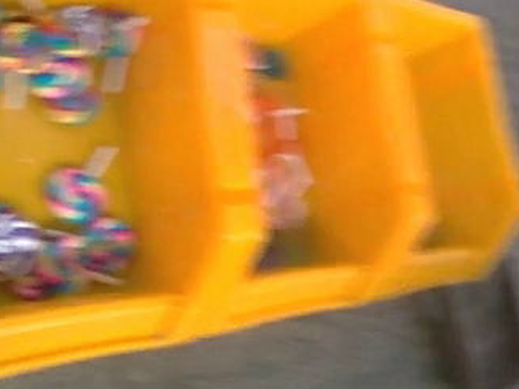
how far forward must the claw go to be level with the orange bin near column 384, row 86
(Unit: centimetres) 25.0 cm
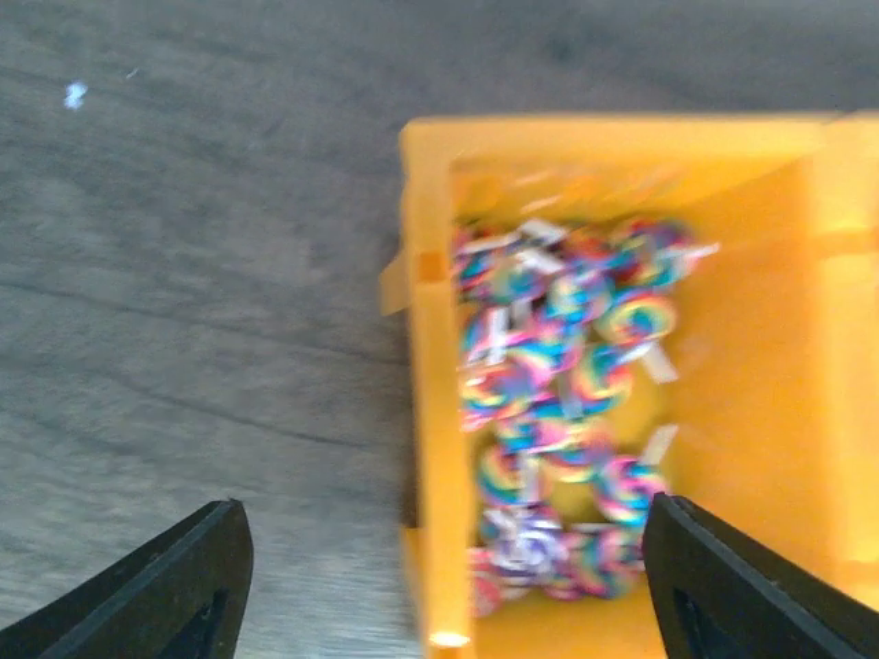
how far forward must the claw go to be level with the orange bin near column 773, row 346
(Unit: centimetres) 7.2 cm
